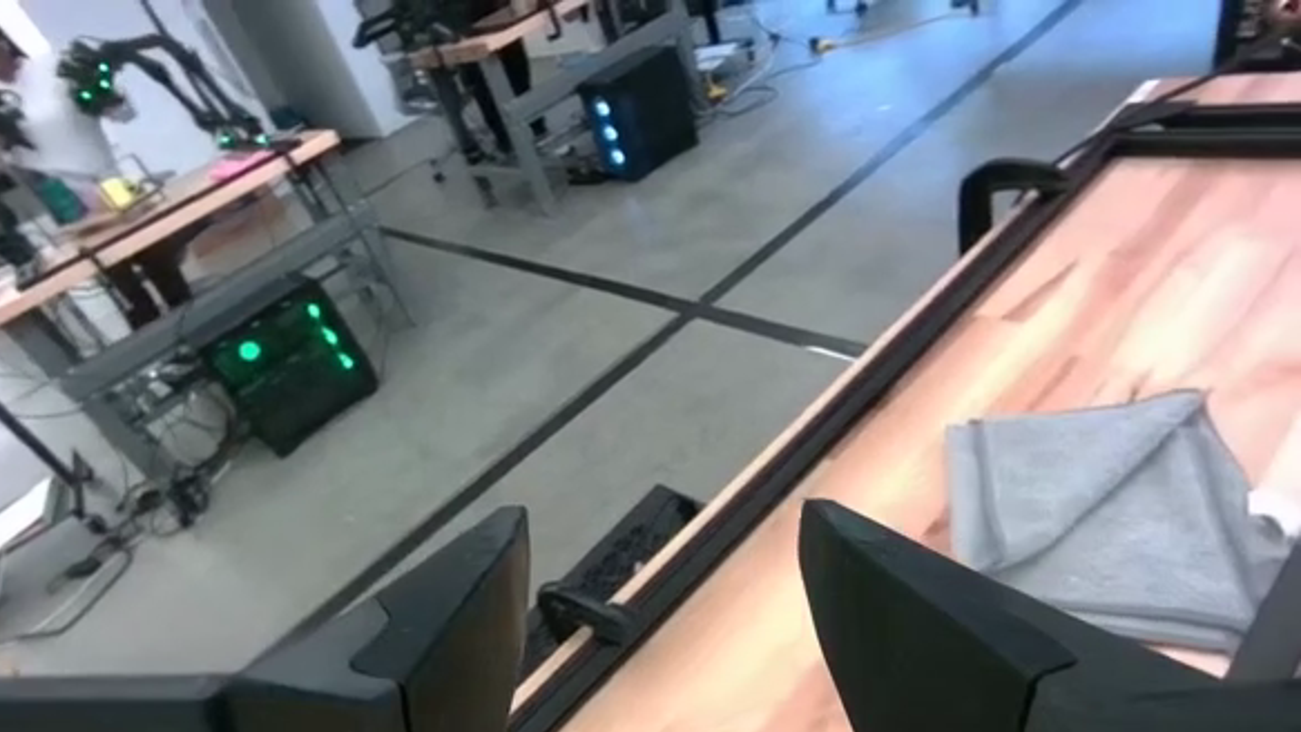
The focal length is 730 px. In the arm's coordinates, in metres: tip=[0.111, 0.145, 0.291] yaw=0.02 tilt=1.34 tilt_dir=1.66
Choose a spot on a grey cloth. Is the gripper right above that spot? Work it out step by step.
Grey cloth: pixel (1101, 521)
Where the gripper would land: below the picture
Offset right in the picture ≈ 0.207 m
Offset up in the picture ≈ 0.229 m
Picture right, in the arm's axes = (cos(yaw), sin(yaw)) = (cos(0.02), sin(0.02)) = (1.000, 0.020)
Picture up, in the arm's axes = (-sin(yaw), cos(yaw)) = (-0.020, 1.000)
Move = offset right × picture right + offset up × picture up = 0.207 × (1.000, 0.020) + 0.229 × (-0.020, 1.000) = (0.202, 0.233) m
Goal = tip + move = (0.111, 0.145) + (0.202, 0.233) = (0.313, 0.378) m
Length of the move = √(0.202² + 0.233²) = 0.308 m
Lined up (within 0.02 m)? 0.308 ≥ 0.02, so no
